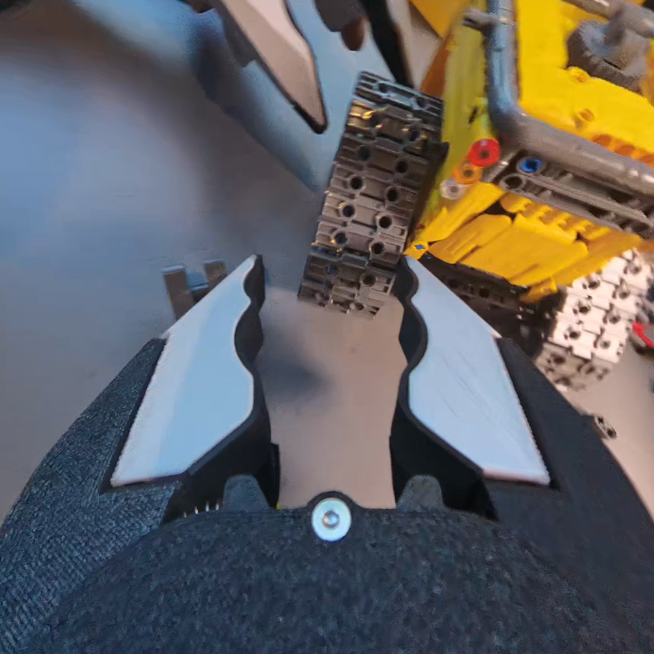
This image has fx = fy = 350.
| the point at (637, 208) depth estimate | 10 cm |
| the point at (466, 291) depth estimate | 16 cm |
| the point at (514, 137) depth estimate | 9 cm |
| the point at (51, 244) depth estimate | 16 cm |
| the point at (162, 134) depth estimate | 19 cm |
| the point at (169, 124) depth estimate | 19 cm |
